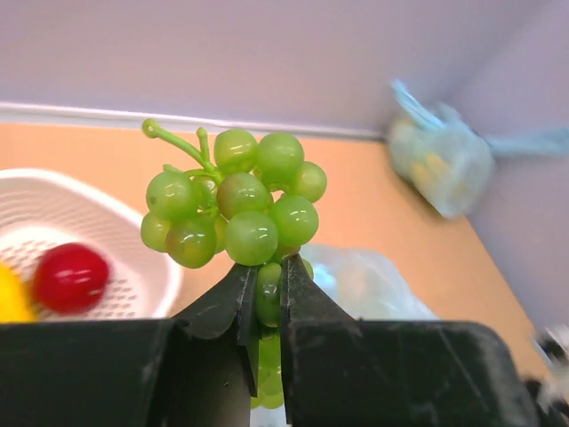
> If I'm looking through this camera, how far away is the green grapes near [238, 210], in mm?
Depth: 138 millimeters.
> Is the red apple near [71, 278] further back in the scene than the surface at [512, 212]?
No
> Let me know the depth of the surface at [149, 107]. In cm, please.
Close to 59.3 centimeters.
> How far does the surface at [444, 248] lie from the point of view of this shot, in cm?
I'd say 71.5 centimeters.
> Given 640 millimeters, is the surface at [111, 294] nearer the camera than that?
Yes
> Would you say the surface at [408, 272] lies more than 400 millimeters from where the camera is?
Yes
